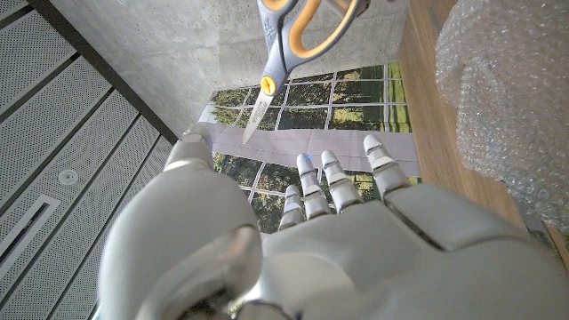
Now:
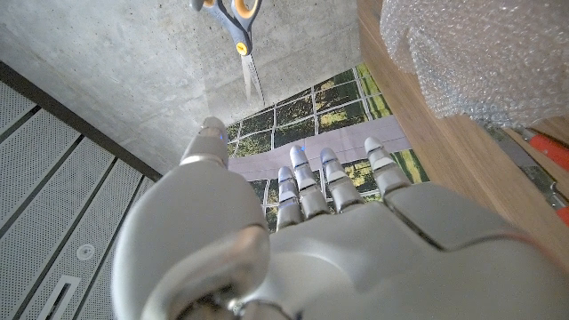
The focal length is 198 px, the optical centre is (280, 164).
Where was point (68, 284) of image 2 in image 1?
[47, 204]
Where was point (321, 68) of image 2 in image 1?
[350, 55]
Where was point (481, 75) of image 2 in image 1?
[543, 147]
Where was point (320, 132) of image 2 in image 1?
[330, 127]
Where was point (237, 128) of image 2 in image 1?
[245, 94]
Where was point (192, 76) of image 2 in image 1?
[207, 22]
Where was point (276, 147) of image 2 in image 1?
[280, 128]
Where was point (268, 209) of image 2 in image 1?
[255, 194]
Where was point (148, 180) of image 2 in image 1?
[144, 120]
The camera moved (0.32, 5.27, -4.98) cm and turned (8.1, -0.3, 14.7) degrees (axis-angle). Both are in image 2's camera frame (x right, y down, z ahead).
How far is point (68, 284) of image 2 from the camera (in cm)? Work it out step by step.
Same point in image 1: (47, 204)
Lens distortion: small, but non-square pixels can throw off triangulation
Depth ~ 95.7 cm
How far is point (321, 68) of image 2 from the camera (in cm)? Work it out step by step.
Same point in image 1: (350, 55)
Lens distortion: small, but non-square pixels can throw off triangulation
Depth ~ 95.0 cm
